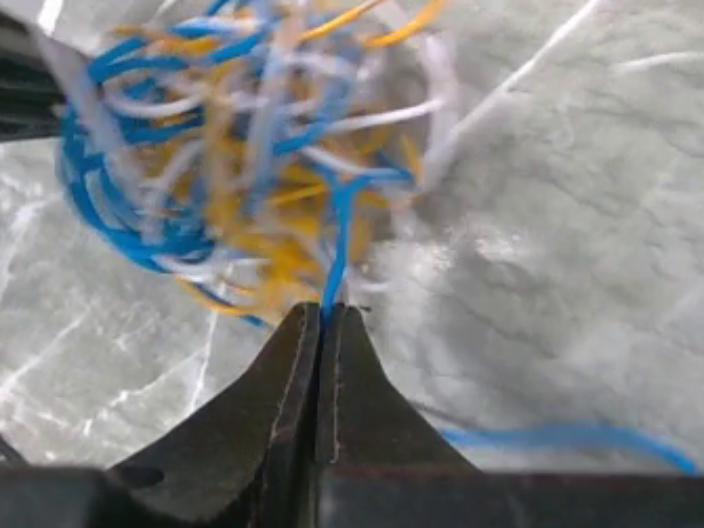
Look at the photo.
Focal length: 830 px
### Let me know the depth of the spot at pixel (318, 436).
Around 9.0 cm.

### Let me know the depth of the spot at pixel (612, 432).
Around 16.0 cm.

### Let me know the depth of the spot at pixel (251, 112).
Around 15.5 cm.

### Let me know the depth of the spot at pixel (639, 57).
Around 15.0 cm.

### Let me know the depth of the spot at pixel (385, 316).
Around 18.0 cm.

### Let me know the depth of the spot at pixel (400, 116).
Around 16.8 cm.

